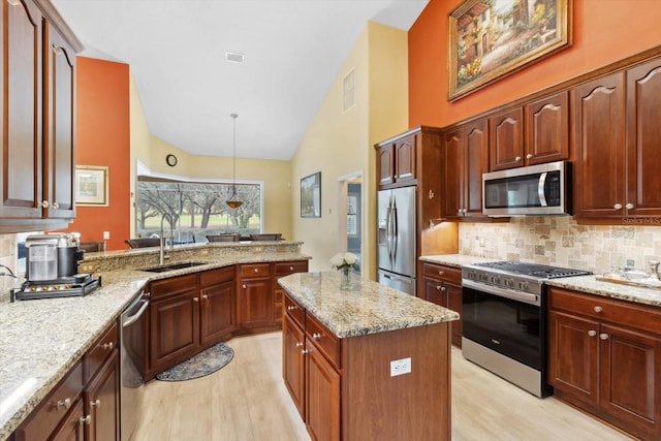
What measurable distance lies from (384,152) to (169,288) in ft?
9.96

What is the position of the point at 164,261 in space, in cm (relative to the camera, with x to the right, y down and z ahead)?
(-172, 43, 334)

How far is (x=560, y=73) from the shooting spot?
2.92m

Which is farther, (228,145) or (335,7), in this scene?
(228,145)

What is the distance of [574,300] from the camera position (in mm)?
2271

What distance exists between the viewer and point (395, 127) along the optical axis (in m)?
4.74

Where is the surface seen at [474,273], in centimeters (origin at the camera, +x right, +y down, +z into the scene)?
(134, 49, 299)

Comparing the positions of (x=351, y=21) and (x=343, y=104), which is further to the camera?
(x=343, y=104)

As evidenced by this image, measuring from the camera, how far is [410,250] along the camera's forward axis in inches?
149

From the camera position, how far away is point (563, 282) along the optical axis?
2344 mm

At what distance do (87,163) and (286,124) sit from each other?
3.73 m

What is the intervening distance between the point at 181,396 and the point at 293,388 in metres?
0.97

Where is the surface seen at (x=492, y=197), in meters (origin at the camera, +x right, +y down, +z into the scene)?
(1.59, -0.22, 3.17)

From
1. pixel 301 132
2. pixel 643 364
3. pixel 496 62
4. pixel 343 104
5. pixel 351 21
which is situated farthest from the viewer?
pixel 301 132

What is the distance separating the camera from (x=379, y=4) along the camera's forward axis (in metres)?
4.16

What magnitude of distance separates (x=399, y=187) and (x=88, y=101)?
461cm

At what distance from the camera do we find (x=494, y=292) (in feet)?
9.14

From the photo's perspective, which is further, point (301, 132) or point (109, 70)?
point (301, 132)

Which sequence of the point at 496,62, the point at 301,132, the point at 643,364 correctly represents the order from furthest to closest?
the point at 301,132 → the point at 496,62 → the point at 643,364

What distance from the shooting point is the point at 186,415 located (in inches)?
90.1

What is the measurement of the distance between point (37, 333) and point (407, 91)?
192 inches

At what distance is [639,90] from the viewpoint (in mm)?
2137

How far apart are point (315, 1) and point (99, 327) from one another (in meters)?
4.15
